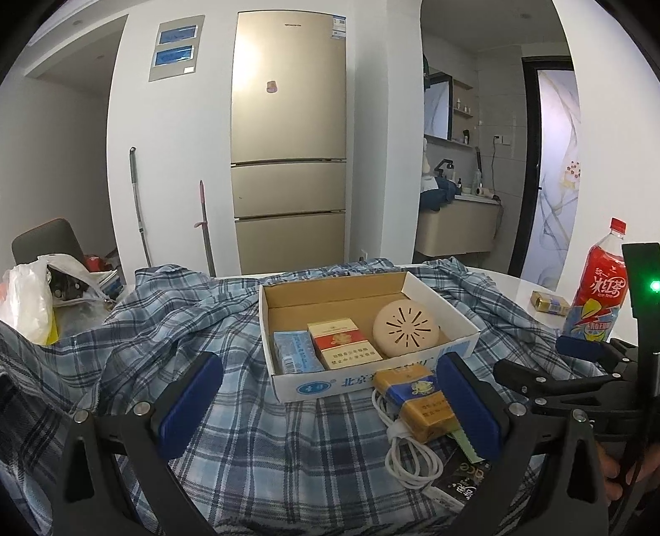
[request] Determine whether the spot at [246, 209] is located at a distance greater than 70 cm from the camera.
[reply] yes
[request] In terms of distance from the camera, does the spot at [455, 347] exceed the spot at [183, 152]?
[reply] no
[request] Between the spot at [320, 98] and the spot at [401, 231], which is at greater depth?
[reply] the spot at [401, 231]
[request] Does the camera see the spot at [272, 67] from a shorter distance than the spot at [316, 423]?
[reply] no
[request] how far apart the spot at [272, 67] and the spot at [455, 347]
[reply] approx. 120.3 cm
